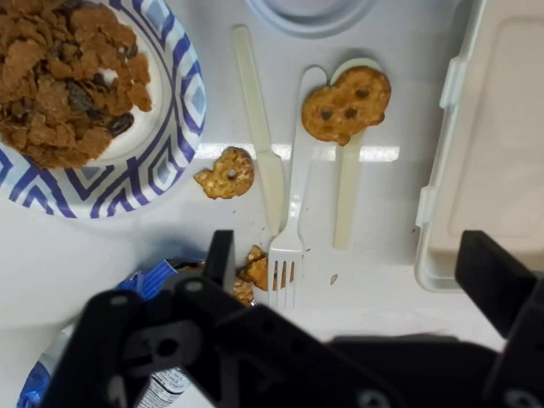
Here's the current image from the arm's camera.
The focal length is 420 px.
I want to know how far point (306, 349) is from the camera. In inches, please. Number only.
3.3

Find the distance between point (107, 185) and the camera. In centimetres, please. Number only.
26.7

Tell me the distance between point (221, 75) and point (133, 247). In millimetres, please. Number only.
145

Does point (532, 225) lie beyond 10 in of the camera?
yes

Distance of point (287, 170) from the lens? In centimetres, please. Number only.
30.2

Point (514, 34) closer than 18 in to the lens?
yes

